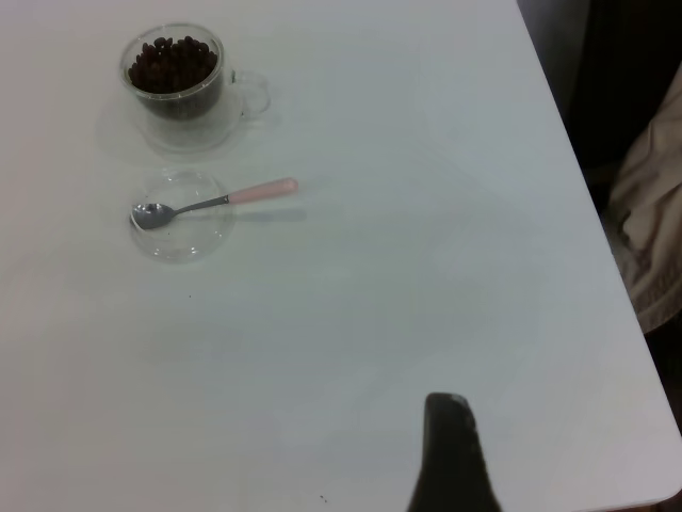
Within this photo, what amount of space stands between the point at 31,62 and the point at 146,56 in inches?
6.84

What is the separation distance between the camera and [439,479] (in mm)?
94

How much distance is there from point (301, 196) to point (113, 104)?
0.694 ft

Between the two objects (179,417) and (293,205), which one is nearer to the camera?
(179,417)

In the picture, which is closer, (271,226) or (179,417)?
(179,417)

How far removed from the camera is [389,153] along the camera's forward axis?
57.8 centimetres

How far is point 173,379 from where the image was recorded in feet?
1.591

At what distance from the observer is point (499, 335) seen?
0.490 meters

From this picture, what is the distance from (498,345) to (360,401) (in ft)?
0.367

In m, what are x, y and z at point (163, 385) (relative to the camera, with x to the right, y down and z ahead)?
(-0.127, 0.092, 0.483)

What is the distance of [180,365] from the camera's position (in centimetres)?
49.0

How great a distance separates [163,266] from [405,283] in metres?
0.198

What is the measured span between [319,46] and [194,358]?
33.8cm

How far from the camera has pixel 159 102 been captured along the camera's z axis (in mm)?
523

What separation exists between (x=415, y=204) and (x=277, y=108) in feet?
0.542

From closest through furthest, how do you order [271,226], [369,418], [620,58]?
[369,418] < [271,226] < [620,58]

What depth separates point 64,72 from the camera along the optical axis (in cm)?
64.2

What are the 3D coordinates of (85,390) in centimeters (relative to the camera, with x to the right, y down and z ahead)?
(-18.5, 9.6, 48.4)

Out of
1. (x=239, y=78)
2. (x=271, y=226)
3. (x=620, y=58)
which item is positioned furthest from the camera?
(x=620, y=58)

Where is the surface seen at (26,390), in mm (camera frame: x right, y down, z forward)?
(-230, 96, 486)

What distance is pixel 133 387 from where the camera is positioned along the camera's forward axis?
19.01 inches

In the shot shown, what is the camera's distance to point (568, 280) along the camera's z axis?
51.1 cm

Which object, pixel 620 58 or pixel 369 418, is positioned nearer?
pixel 369 418
